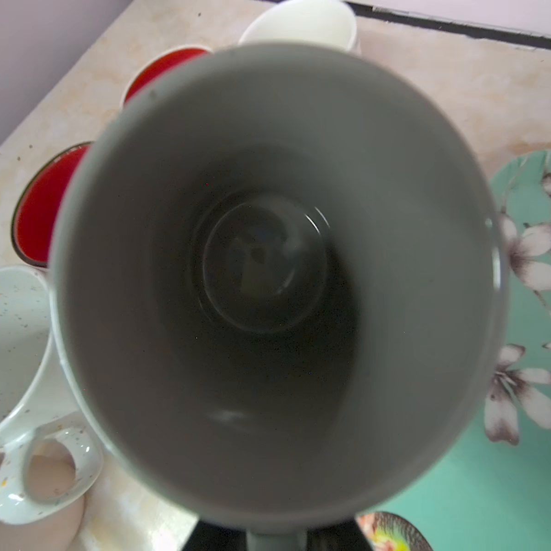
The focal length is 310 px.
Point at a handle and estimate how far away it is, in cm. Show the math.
Pixel: (17, 508)
Endpoints: (21, 436), (63, 507)
Span in pixels = sqrt((63 - 21)^2 + (507 - 436)^2) = 82 px
Physical span ≈ 3.9 cm
Distance from the camera = focal length * physical span / span in pixels = 310 * 3.9 / 82 = 14.7 cm
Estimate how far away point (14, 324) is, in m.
0.210
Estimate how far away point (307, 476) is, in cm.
6.9
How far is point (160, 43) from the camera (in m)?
0.400
